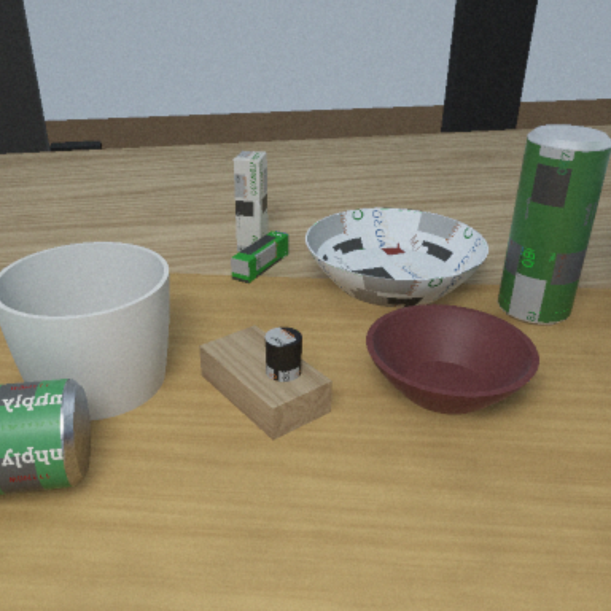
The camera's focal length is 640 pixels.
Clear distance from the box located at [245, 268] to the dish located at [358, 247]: 1.2 inches
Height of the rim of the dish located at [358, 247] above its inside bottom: 1.1 inches
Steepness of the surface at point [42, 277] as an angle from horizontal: 85 deg
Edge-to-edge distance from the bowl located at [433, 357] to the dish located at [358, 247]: 1.0 inches
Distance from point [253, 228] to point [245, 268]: 2.3 inches
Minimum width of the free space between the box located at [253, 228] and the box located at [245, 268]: 0.2 inches
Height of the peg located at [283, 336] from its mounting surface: 0.9 inches
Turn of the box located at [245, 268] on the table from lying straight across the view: 62 deg
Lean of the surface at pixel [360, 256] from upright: 88 deg
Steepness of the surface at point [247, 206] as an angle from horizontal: 90 deg
